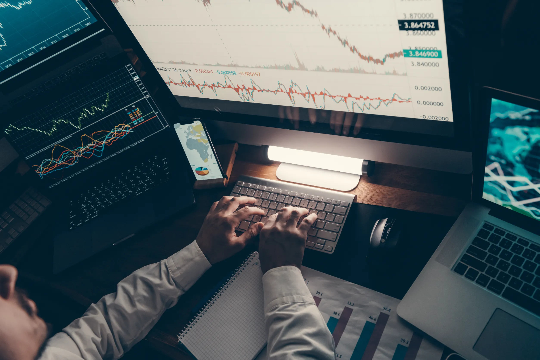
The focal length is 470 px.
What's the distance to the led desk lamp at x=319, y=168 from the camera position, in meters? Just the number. 1.136
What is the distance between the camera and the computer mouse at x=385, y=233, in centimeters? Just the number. 92.1
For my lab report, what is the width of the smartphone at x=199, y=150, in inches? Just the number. 2.7
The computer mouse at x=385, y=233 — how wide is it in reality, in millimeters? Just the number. 58
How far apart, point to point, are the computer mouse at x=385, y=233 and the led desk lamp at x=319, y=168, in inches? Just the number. 10.9
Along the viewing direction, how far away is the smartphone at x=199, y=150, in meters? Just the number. 1.164
